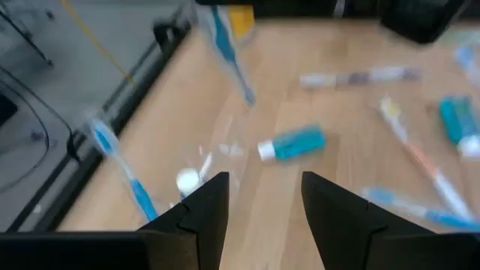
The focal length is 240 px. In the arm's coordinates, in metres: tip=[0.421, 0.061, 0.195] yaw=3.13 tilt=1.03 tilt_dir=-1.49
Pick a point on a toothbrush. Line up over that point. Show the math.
Toothbrush: at (106, 139)
Going straight down, the gripper lands at: (278, 265)
Offset right in the image ≈ -0.141 m
Offset up in the image ≈ 0.079 m
Image right, in the arm's axes = (cos(yaw), sin(yaw)) = (cos(3.13), sin(3.13)) = (-1.000, 0.012)
Image up, in the arm's axes = (-sin(yaw), cos(yaw)) = (-0.012, -1.000)
Move = offset right × image right + offset up × image up = -0.141 × (-1.000, 0.012) + 0.079 × (-0.012, -1.000) = (0.140, -0.081) m
New position = tip + move = (0.421, 0.061) + (0.140, -0.081) = (0.561, -0.020) m
Length of the move = √(0.140² + (-0.081)²) = 0.162 m
Lined up already (within 0.02 m)? 0.162 ≥ 0.02, so no
